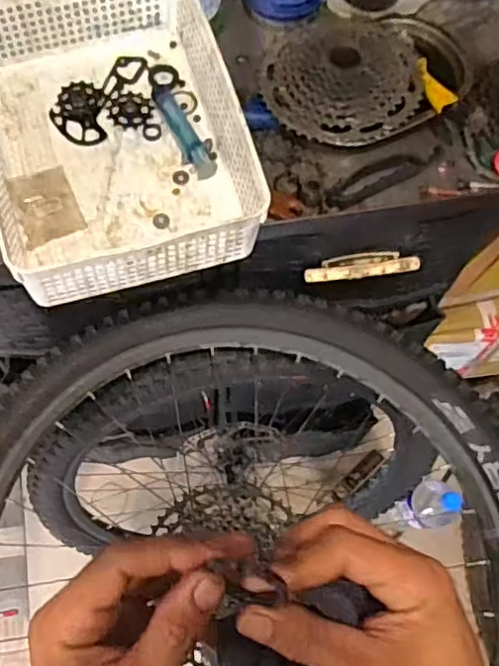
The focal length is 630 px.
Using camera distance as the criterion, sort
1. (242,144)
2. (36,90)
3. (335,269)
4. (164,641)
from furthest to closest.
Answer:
(335,269) > (36,90) > (242,144) > (164,641)

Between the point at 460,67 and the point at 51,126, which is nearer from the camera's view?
the point at 51,126

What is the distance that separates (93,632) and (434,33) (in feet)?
2.494

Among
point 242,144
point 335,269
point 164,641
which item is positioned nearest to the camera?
point 164,641

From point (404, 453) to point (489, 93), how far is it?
0.631m

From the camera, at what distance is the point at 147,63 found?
74.3 centimetres

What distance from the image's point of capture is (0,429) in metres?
0.716

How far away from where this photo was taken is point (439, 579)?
286 mm

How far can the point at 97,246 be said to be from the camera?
2.108 feet

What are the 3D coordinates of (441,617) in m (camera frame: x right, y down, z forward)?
(0.086, 0.128, 0.279)

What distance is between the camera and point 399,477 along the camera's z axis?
3.892 ft

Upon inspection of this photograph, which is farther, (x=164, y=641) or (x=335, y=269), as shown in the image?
(x=335, y=269)

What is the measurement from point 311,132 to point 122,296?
0.917 feet

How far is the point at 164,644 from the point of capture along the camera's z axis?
25.6 cm

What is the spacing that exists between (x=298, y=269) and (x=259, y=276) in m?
0.047

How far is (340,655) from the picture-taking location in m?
0.275

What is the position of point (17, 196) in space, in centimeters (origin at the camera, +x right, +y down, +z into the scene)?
(-24.2, -14.1, 65.4)

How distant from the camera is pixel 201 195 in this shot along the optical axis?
68.0 cm

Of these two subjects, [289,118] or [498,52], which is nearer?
[289,118]

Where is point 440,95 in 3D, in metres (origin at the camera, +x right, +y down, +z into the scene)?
(0.201, -0.250, 0.738)

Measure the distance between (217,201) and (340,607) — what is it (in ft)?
1.562

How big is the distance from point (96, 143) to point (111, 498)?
2.921ft

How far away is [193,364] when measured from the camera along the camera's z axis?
804 millimetres
